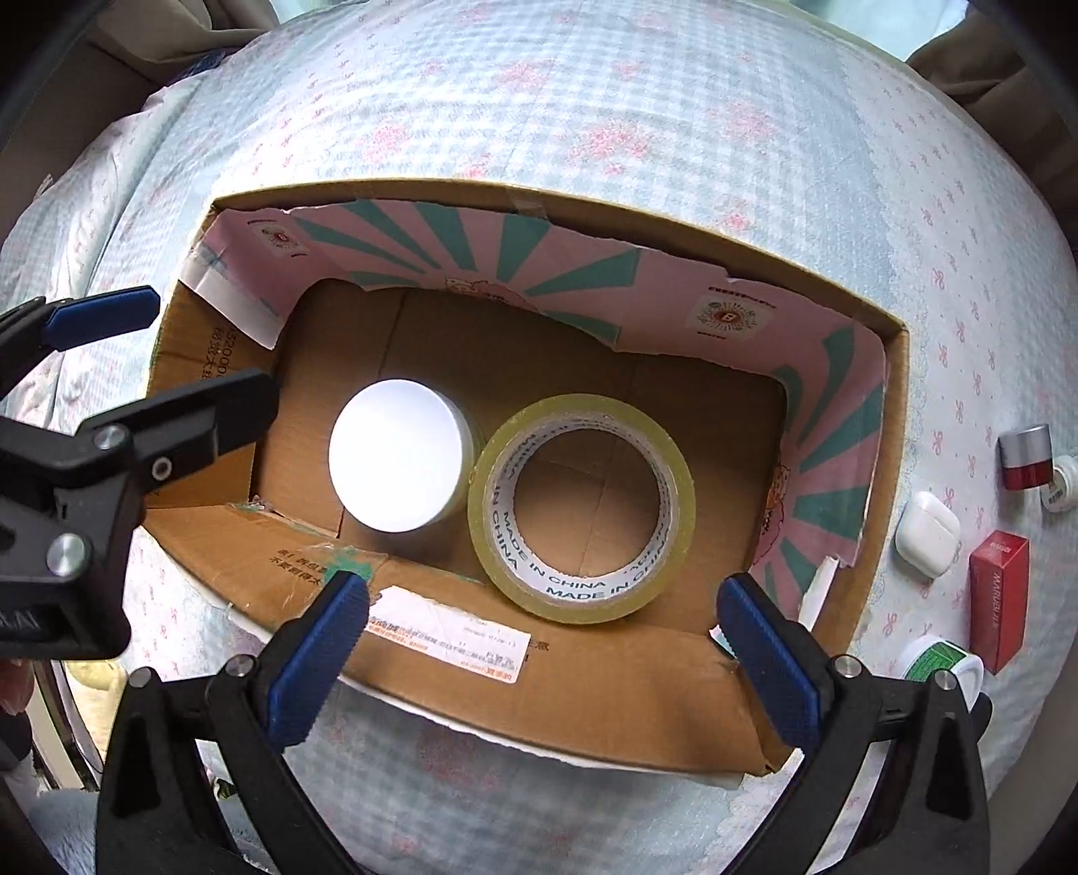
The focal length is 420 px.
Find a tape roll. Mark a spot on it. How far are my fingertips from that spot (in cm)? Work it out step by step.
Where the fingertips would meet: at (542, 574), depth ≈ 12.9 cm
Tape roll: at (544, 590), depth ≈ 17.2 cm
Ahead = object depth - fingertip depth = 17.2 - 12.9 = 4.3 cm
Right of the fingertips ≈ 0.2 cm
Down from the fingertips ≈ 1.9 cm
Total distance = sqrt(ahead^2 + right^2 + down^2) = sqrt(4.3^2 + 0.2^2 + 1.9^2) = 4.7 cm
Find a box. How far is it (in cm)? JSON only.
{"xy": [641, 690], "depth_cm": 13.9}
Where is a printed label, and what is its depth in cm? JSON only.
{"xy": [455, 636], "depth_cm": 15.1}
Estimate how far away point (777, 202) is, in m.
0.188
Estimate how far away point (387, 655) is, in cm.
13.0
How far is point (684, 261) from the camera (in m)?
0.115
